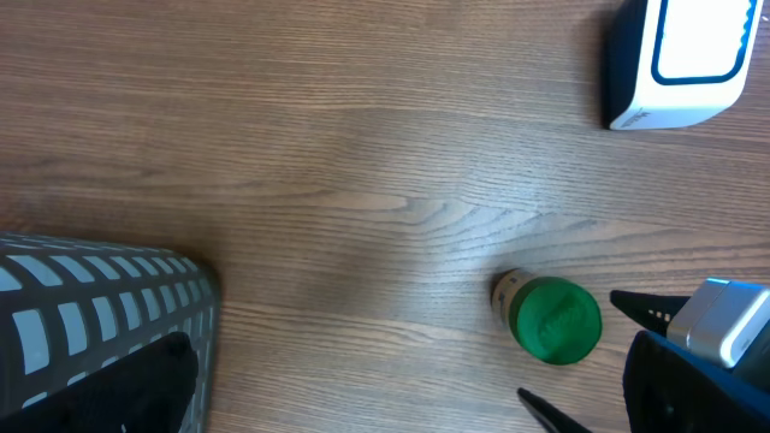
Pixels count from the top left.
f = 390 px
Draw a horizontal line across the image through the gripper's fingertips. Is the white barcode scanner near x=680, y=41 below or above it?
The white barcode scanner near x=680, y=41 appears above the gripper's fingertips in the image.
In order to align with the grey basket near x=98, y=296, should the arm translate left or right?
For the grey basket near x=98, y=296, it's left.
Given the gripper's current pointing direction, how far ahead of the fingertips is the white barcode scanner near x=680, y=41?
27.0 cm ahead.
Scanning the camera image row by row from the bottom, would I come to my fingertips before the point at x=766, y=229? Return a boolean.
True.
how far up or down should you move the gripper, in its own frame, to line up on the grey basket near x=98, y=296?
Move 5.3 cm down.
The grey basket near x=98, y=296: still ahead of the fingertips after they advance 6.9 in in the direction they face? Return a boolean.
false
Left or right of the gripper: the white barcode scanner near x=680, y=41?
The answer is right.
